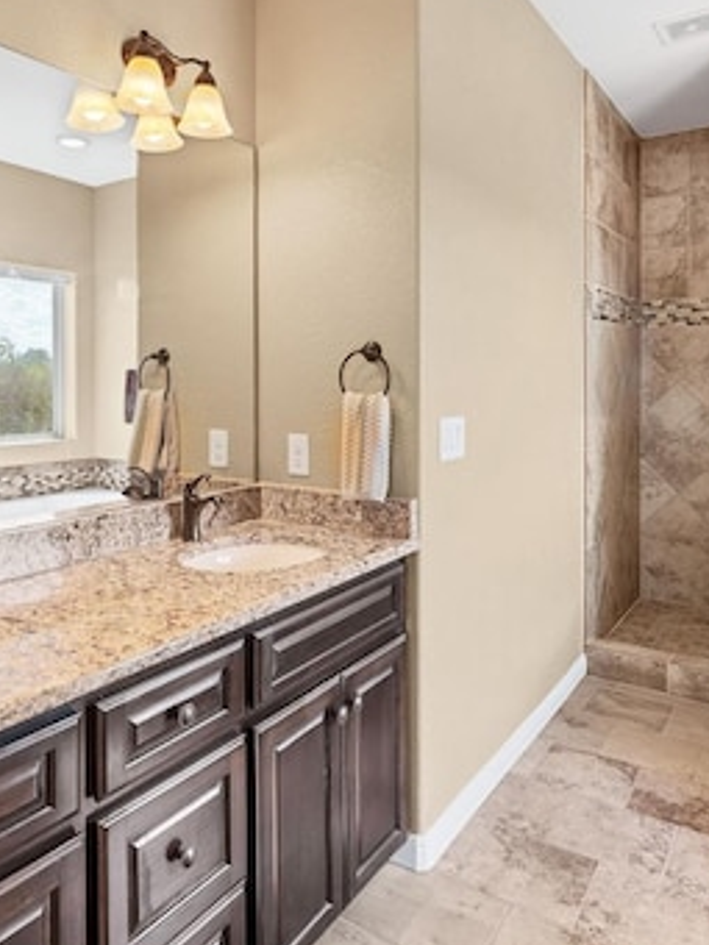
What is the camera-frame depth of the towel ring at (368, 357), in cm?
206.8
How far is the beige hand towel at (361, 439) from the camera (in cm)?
200.4
